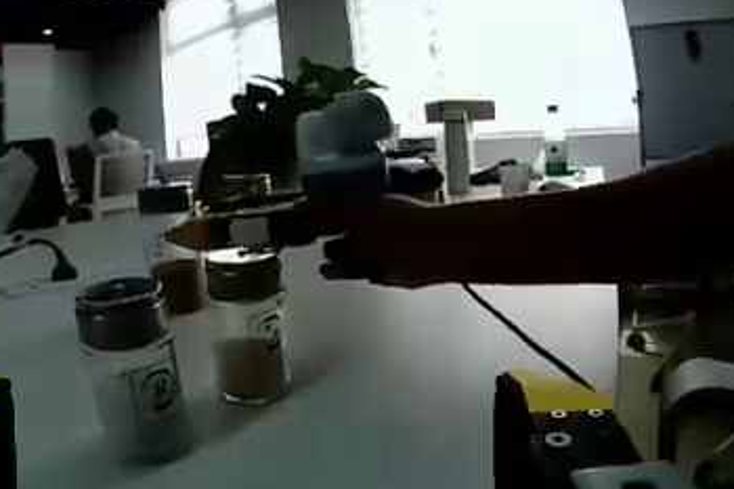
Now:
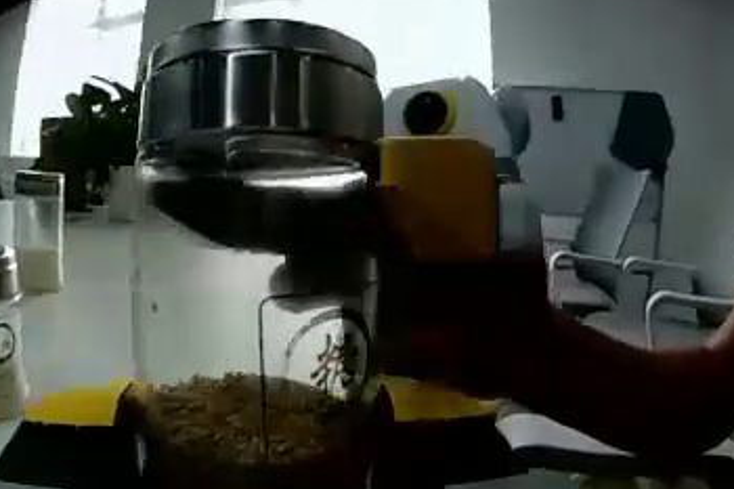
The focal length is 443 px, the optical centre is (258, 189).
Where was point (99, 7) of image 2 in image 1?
[228, 7]
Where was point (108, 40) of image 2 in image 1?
[245, 37]
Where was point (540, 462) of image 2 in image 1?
[709, 406]
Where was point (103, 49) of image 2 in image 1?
[243, 45]
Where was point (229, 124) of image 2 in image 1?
moved
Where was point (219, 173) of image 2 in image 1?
moved
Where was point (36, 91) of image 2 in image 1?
[183, 97]
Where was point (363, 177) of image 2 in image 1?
moved
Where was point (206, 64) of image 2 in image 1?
moved
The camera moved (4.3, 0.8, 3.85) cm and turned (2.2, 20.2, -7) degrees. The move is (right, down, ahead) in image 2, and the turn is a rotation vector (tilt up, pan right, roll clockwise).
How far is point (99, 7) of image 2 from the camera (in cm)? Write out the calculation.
In image 1: (228, 7)
Lens distortion: too large to triangulate
Estimated depth ≈ 332.1 cm
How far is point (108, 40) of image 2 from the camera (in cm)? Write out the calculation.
In image 1: (245, 37)
Lens distortion: too large to triangulate
Estimated depth ≈ 325.4 cm
